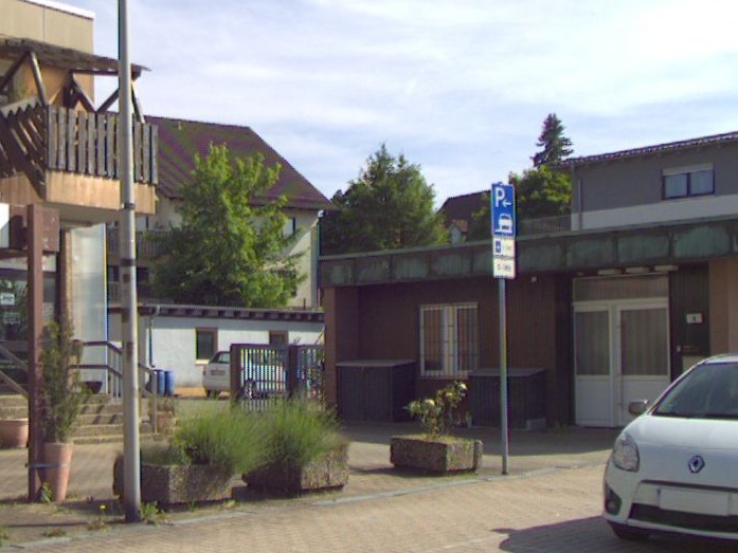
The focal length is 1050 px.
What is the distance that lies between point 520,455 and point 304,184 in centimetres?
4344

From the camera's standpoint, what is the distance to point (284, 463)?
1051 cm

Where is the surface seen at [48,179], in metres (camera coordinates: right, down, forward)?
(-4.82, -1.46, 15.44)

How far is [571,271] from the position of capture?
870 inches

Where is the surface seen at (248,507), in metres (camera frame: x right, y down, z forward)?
(-1.08, 2.02, 9.52)

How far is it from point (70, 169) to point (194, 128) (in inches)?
1758

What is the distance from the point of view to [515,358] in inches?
850

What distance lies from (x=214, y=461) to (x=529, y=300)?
1289cm

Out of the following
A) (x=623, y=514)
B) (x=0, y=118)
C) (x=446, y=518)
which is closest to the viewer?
(x=623, y=514)

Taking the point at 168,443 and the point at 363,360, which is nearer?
the point at 168,443

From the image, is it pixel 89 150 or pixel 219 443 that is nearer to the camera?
pixel 219 443

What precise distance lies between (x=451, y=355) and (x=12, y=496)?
13.9 metres

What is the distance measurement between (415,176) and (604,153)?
124ft

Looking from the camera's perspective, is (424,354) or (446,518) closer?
(446,518)

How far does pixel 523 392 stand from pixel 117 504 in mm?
12545

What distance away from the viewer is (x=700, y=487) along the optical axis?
809cm

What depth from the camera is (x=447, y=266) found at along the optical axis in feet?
70.5

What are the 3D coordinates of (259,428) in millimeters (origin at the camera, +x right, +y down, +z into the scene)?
(-1016, 1369, 9810)

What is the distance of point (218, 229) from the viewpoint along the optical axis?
1690 inches

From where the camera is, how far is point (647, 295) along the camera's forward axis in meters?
20.9

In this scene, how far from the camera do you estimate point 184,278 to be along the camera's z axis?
43.4 meters

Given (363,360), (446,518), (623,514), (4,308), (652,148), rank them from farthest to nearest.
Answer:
(652,148)
(363,360)
(4,308)
(446,518)
(623,514)

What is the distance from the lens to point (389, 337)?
76.4 ft
